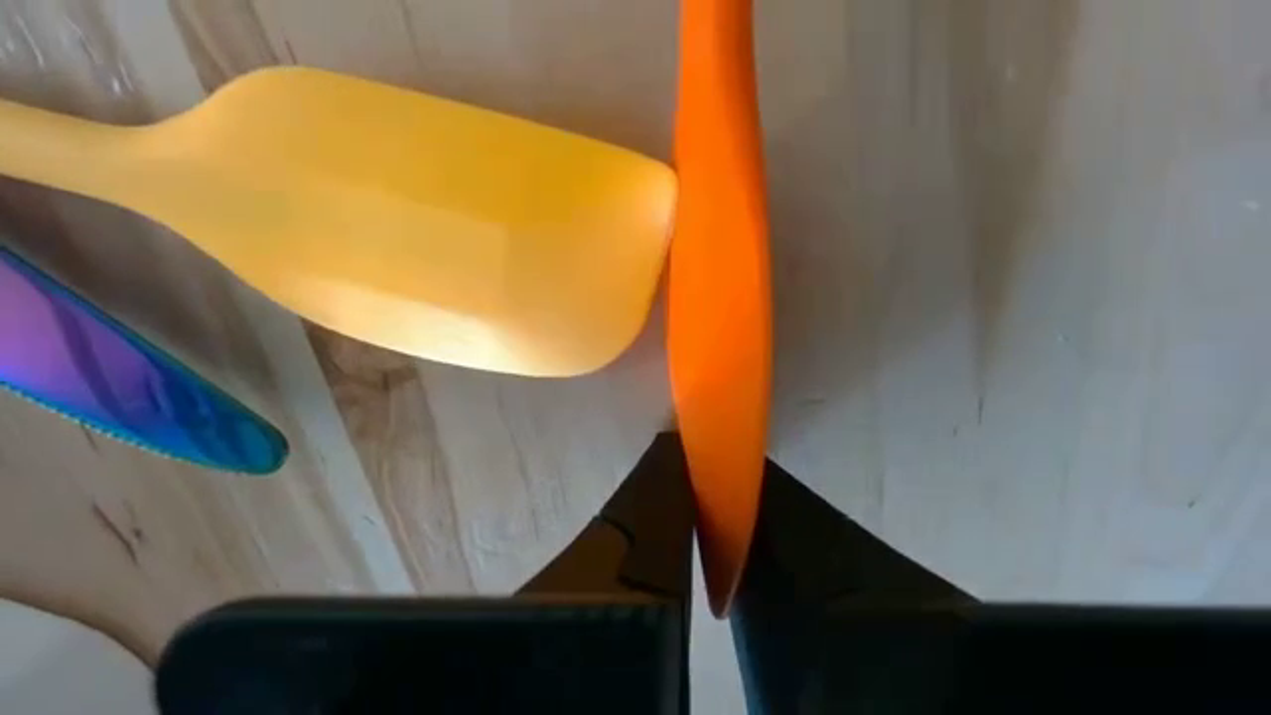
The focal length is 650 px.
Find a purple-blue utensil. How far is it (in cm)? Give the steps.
Pixel: (110, 368)
Endpoints: (92, 428), (149, 342)
Apparent size = sqrt((149 - 92)^2 + (428 - 342)^2) = 103 px
Actual size ≈ 1.3 cm
Distance = focal length * actual size / apparent size = 650 * 1.3 / 103 = 8.2 cm
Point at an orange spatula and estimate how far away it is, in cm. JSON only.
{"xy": [719, 298], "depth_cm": 7.5}
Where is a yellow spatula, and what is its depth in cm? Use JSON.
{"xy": [429, 251], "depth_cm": 7.7}
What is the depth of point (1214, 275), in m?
0.089
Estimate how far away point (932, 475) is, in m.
0.103
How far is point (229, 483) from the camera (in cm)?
10.1
